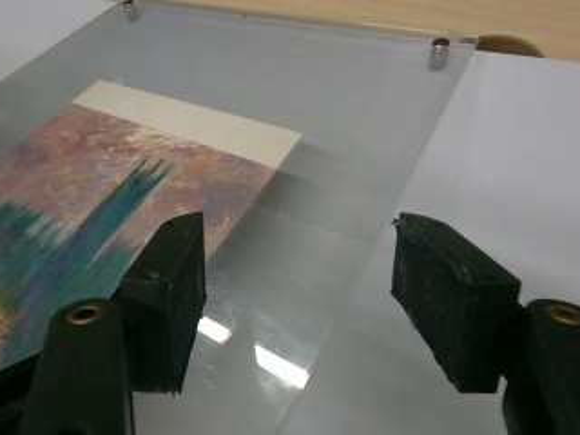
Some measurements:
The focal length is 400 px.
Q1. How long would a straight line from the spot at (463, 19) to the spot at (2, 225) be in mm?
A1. 272mm

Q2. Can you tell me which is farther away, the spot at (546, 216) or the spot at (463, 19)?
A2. The spot at (463, 19)

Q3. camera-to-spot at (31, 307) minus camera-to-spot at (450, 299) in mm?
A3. 50mm

